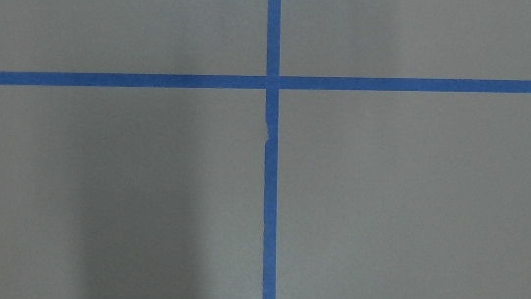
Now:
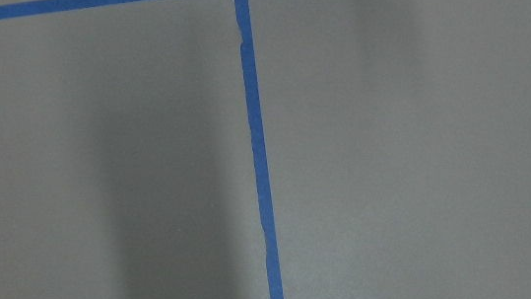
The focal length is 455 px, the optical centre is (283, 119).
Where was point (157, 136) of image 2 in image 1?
[173, 219]
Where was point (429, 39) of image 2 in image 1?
[437, 159]
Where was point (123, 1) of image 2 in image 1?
[160, 86]
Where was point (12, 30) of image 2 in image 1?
[45, 98]
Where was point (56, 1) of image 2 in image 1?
[95, 77]
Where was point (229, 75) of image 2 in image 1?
[251, 168]
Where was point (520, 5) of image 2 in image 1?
[519, 139]
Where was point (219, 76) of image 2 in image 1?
[241, 168]
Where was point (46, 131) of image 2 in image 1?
[63, 201]
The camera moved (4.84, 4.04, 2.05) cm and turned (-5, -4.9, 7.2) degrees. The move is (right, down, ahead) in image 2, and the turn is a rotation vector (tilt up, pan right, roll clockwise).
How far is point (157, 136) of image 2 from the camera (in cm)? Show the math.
In image 1: (173, 219)
Lens distortion: small
Without the rotation = (173, 219) rotated by (5, 4.9, -7.2) degrees = (225, 187)
Parallax in x = 225 - 157 = 68 px
Pixels from centre = 225 - 283 = -58 px
Depth = (focal length · move right - pixels from centre · move ahead) / parallax = (455 · 4.84 - (-58) · 2.05) / 68 = (2202.2 - (-118.9)) / 68 = 2321.1 / 68 = 34.1 cm
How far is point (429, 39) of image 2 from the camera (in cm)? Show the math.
In image 1: (437, 159)
Lens distortion: small
Without the rotation = (437, 159) rotated by (5, 4.9, -7.2) degrees = (483, 97)
Parallax in y = 97 - 39 = 58 px
Pixels from centre = 97 - 119 = -22 px
Depth = (focal length · move down - pixels from centre · move ahead) / parallax = (455 · 4.04 - (-22) · 2.05) / 58 = (1838.2 - (-45.1)) / 58 = 1883.3 / 58 = 32.5 cm
